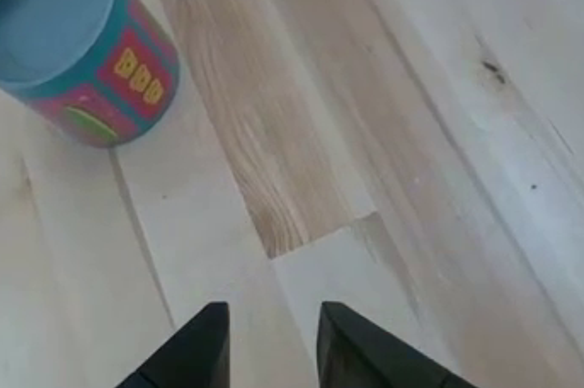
relative position of the pale blue-topped can located at (72, 39) wrt fingertips in gripper coords
(in cm) Answer in a sentence. -> Head 6.5 cm left, 5.1 cm up and 11.5 cm forward.
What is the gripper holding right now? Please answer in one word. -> Nothing
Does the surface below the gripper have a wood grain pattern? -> Yes, it does.
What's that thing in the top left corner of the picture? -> It's a round container with a blue top and a colourful pink, red and teal side.
